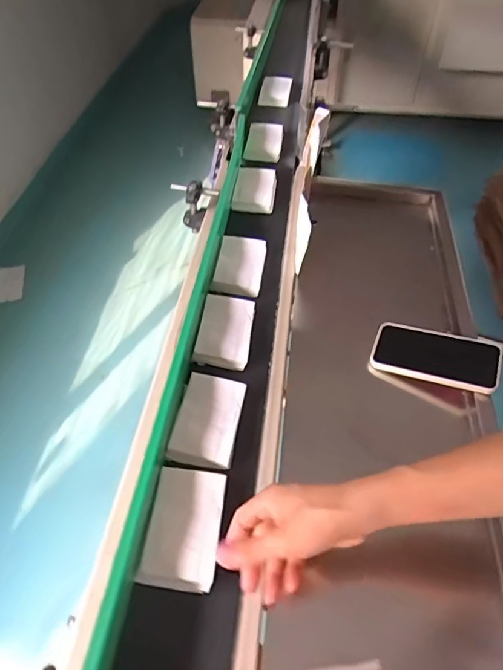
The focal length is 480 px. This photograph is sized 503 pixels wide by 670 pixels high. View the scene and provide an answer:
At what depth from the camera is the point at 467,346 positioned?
2.080 feet

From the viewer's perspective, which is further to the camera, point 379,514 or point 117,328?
point 117,328

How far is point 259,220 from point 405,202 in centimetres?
27.4

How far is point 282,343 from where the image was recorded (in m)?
0.673

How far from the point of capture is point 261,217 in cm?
86.1

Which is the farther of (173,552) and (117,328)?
(117,328)

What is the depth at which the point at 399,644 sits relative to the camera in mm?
676

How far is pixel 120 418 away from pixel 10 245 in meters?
1.171

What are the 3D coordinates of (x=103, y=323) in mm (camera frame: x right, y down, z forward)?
(-630, -51, 2036)

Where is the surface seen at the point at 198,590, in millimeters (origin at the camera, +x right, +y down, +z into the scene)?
(-50, 240, 461)

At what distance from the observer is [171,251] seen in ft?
6.709

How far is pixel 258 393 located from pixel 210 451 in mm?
107

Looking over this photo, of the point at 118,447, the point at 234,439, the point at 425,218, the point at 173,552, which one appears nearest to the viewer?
the point at 173,552

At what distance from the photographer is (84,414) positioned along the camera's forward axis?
5.091 ft

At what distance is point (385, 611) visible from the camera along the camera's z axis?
689mm

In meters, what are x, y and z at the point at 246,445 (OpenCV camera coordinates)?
(-0.007, 0.131, 0.572)

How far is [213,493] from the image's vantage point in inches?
19.77

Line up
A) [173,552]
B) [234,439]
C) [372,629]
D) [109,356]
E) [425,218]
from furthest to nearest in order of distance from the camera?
[109,356] → [425,218] → [372,629] → [234,439] → [173,552]

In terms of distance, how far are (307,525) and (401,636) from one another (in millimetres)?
416

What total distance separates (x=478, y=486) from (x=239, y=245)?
49.1 cm

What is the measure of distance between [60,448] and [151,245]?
96.0 centimetres

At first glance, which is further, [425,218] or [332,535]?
[425,218]

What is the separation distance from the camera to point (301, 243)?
0.692 metres
